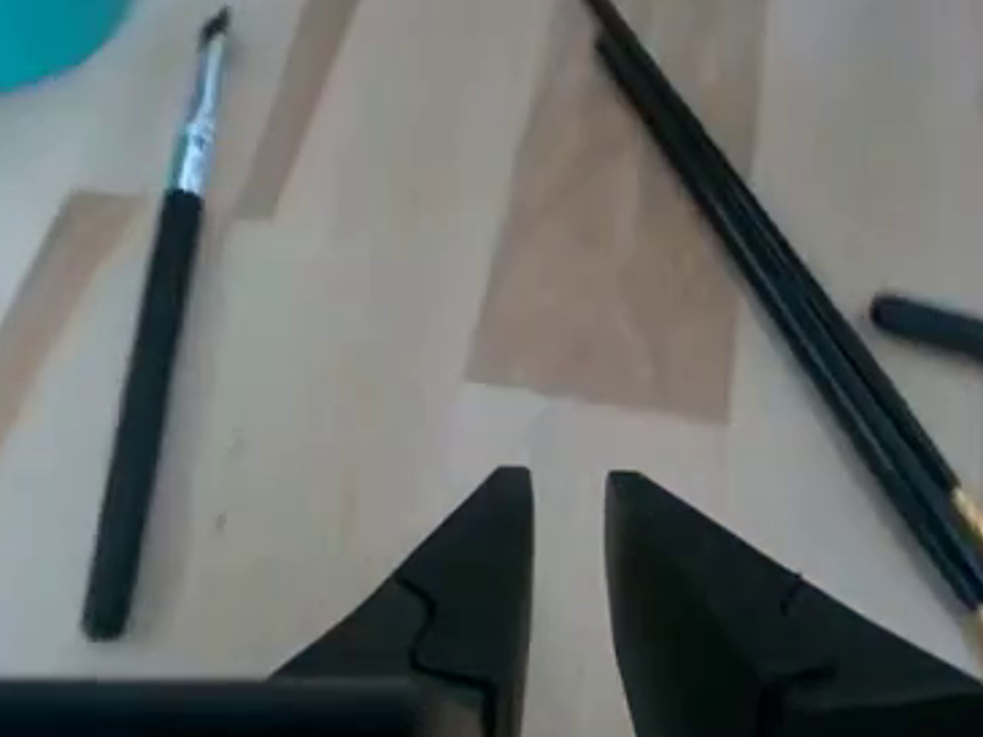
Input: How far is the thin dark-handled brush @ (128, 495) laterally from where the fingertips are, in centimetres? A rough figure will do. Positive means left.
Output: 7
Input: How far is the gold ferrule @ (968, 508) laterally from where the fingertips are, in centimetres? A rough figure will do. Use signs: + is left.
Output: -7
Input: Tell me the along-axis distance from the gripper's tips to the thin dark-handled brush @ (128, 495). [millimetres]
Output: 30
